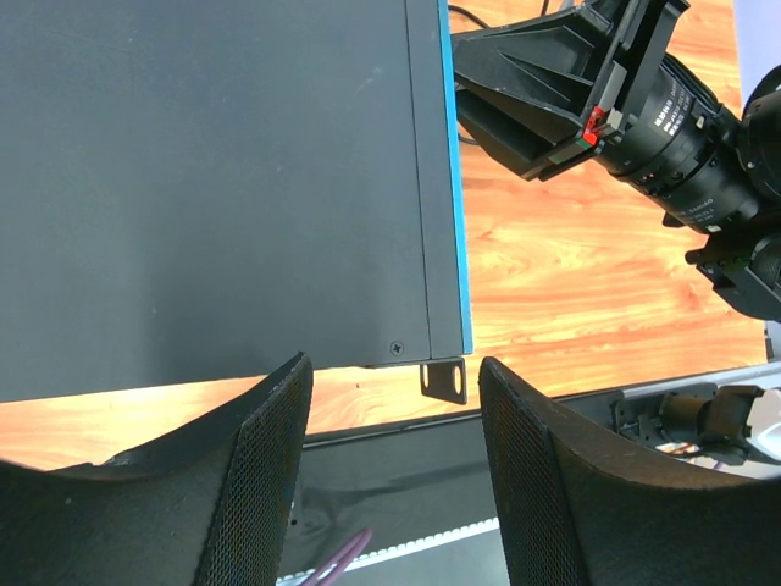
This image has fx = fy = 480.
Forward gap along the tool axis between gripper tips and the metal bracket at (443, 377), in millimeters?
Answer: approx. 28 mm
Lateral offset direction of the metal bracket at (443, 377) relative to the TCP: left or right?
Answer: right
